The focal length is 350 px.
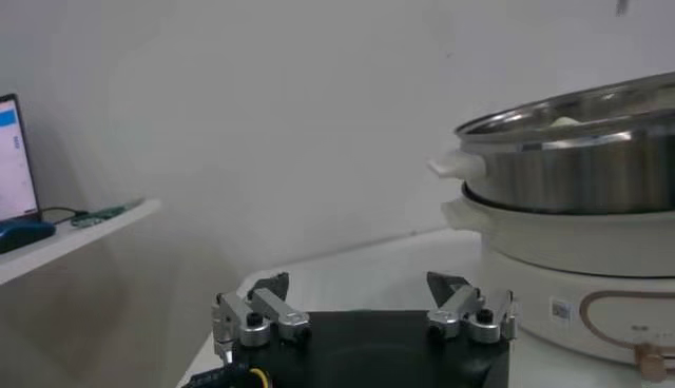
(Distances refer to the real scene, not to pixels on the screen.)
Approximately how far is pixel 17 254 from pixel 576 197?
1.909 feet

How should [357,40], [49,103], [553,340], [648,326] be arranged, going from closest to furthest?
[648,326], [553,340], [357,40], [49,103]

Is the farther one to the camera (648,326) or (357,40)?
(357,40)

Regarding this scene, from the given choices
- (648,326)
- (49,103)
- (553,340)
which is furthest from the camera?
(49,103)

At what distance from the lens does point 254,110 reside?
668 mm

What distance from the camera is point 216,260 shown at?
0.745 meters

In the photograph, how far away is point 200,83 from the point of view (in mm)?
661

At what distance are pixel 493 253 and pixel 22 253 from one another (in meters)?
0.540

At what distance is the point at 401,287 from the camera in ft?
1.728

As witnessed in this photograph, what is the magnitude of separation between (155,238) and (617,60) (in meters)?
0.965

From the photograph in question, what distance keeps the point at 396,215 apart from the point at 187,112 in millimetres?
461

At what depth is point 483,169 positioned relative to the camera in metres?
0.345

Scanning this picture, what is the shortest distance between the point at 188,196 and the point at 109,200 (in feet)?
0.563

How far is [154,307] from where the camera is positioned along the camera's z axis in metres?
0.777

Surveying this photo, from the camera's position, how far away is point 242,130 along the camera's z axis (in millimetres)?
678

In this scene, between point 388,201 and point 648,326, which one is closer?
point 648,326

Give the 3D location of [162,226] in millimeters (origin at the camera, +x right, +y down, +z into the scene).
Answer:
(-377, 61, 731)

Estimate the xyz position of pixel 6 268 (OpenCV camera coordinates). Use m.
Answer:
(-0.352, 0.075, 0.362)

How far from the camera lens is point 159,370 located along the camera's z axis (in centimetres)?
81.4

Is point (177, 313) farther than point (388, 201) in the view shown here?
Yes

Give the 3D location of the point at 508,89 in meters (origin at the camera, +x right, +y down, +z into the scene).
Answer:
(0.312, -0.200, 0.639)

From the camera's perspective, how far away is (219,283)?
0.758 meters

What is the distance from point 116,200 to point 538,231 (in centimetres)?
76.9
